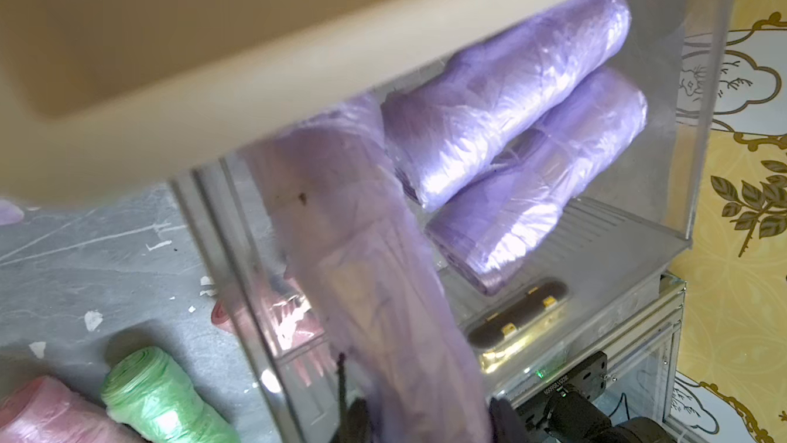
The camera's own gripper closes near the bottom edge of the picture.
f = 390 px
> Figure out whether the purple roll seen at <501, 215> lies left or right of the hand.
Confirmed: right.
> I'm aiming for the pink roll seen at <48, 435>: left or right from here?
The answer is left.
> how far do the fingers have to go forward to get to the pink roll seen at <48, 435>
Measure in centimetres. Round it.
The pink roll seen at <48, 435>: 8 cm.
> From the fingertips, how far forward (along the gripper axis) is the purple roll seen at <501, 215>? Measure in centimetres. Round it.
7 cm or so.
